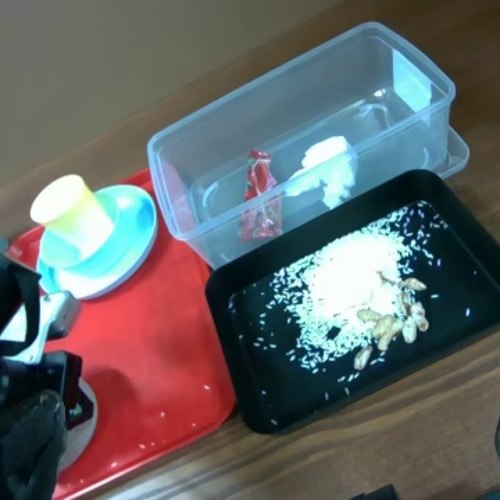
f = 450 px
- What's the remaining forward stroke to the small red wrapper, in centimeters? Format: JSON
- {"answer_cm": 35.8}
- What's the remaining forward stroke to the black tray @ <477, 282>, in centimeters? Format: JSON
- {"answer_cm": 29.7}
- What's the remaining forward stroke to the red tray @ <143, 340>, in centimeters? Format: JSON
- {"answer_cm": 34.4}
- Sideways distance, fingertips to the red tray @ <143, 340>, in centimeters? Format: JSON Positive means right.
- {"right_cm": -15.6}
- For the black tray @ <477, 282>, what's the left/right correction for the gripper, in centimeters? Format: JSON Count right as positive.
- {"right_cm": 18.1}
